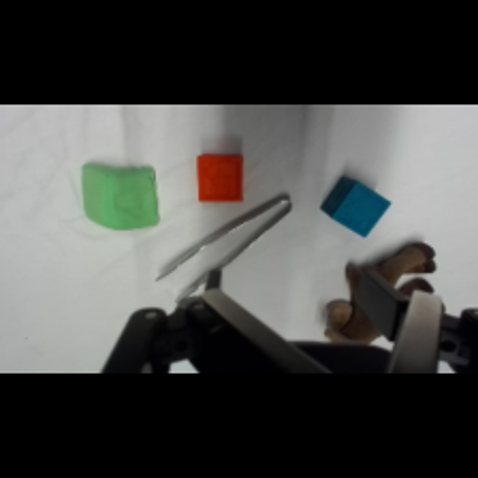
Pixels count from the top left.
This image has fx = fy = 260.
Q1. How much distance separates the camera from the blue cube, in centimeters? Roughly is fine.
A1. 34

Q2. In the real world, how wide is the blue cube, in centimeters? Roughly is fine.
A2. 7

